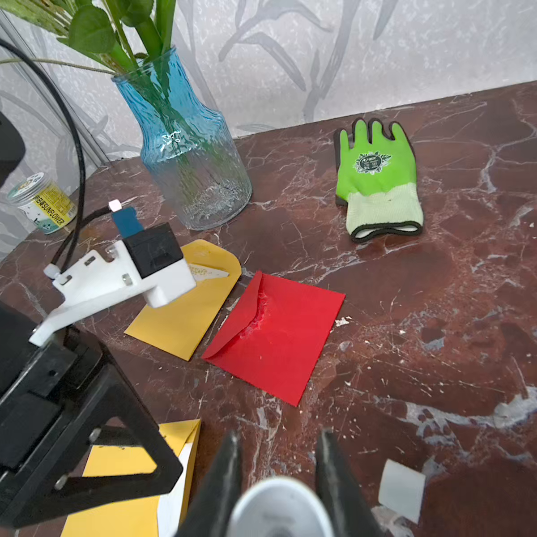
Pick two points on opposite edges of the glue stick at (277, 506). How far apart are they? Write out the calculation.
Real size ≈ 1.9 cm
Edges: (234, 506), (324, 506)
Size in the image = 324 - 234 = 90 px
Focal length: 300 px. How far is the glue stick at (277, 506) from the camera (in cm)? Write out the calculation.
Distance = focal length × real size / size in the image = 300 × 1.9 / 90 = 6.3 cm
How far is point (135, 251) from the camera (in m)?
0.184
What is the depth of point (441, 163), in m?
0.377
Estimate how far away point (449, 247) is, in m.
0.295
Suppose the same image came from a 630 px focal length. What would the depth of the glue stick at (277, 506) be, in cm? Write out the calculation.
Distance = focal length × real size / size in the image = 630 × 1.9 / 90 = 13.3 cm
